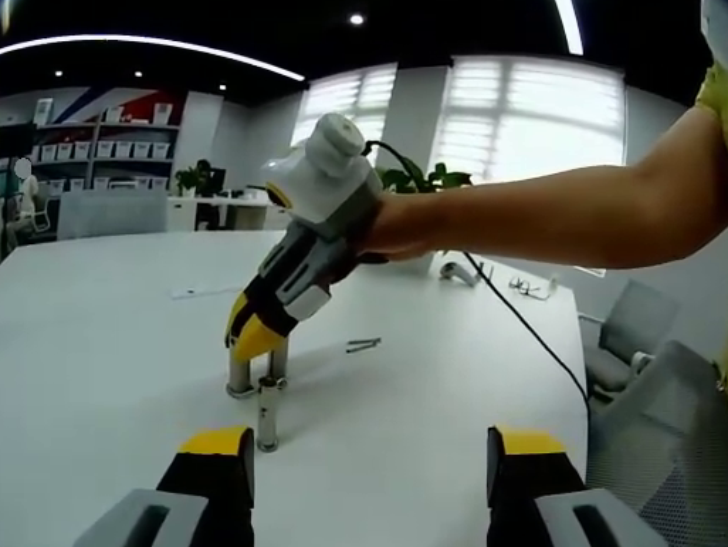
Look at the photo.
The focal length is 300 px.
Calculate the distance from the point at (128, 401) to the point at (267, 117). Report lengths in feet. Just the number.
17.6
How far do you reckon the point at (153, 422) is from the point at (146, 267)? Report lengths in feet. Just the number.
1.5
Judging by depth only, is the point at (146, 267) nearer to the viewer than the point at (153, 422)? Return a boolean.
False
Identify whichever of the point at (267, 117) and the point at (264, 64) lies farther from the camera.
point at (267, 117)
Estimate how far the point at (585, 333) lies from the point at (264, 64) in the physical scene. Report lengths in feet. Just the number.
15.0
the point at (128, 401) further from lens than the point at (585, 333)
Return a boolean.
False
